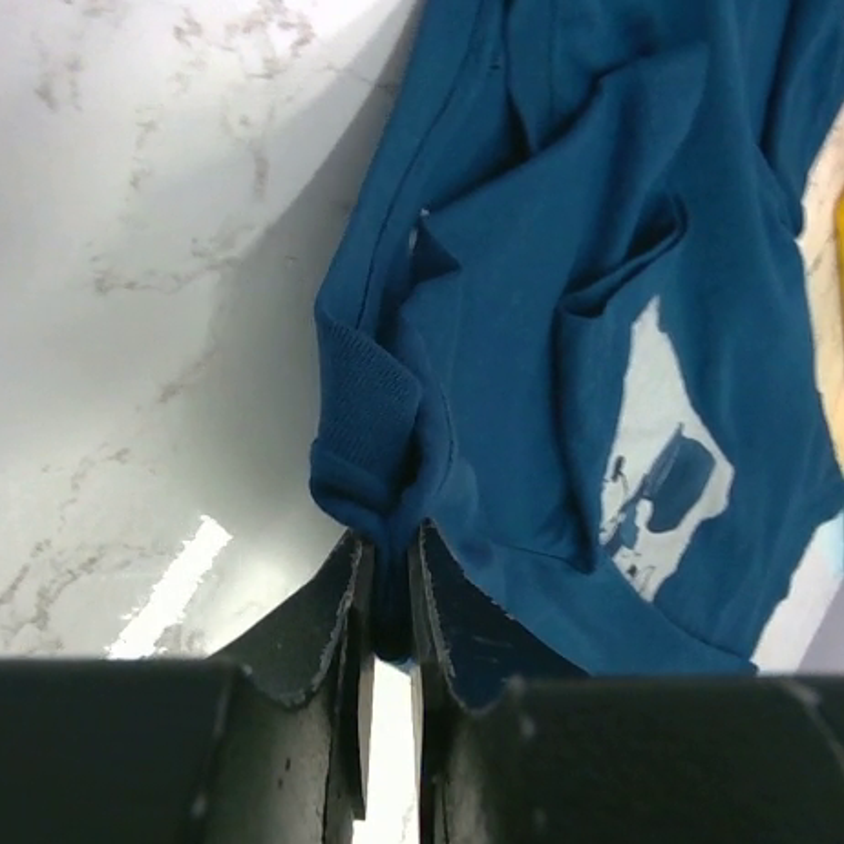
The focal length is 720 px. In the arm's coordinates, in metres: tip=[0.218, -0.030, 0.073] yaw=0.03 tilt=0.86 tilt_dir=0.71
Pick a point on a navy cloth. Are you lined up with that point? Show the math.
Navy cloth: pixel (563, 311)
Spot straight below the gripper: (374, 522)
Error right in the image: about 0.137 m
Error up in the image: about 0.018 m
Image right, in the arm's axes = (cos(yaw), sin(yaw)) = (cos(0.03), sin(0.03)) = (1.000, 0.030)
Image up, in the arm's axes = (-sin(yaw), cos(yaw)) = (-0.030, 1.000)
Move = error right * image right + error up * image up = 0.137 * (1.000, 0.030) + 0.018 * (-0.030, 1.000) = (0.136, 0.022) m
Target = tip + move = (0.218, -0.030) + (0.136, 0.022) = (0.354, -0.008) m
Distance to move = sqrt(0.136^2 + 0.022^2) = 0.138 m
Lined up (within 0.02 m)? 0.138 >= 0.02, so no
